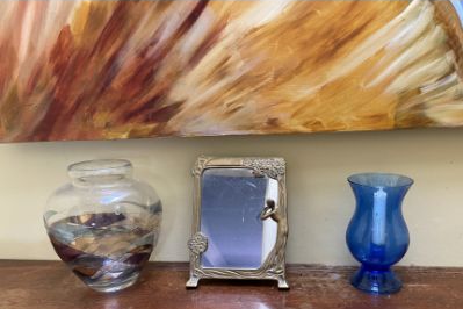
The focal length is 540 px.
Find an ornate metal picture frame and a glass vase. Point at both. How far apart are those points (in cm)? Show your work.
Ornate metal picture frame: at (268, 210), depth: about 94.2 cm
Glass vase: at (103, 223), depth: about 92.1 cm
Offset across the image: about 28.4 cm
Depth offset = 94.2 - 92.1 = 2.1 cm
Straight-line distance = sqrt(offset across the image^2 + depth offset^2) = sqrt(28.4^2 + 2.1^2) = 28.5 cm
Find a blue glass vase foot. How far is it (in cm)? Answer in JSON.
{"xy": [376, 281], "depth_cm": 94.0}
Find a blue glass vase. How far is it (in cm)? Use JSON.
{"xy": [378, 230], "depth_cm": 90.6}
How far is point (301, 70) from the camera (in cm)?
87.6
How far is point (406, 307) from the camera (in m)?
0.885
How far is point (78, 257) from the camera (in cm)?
89.5
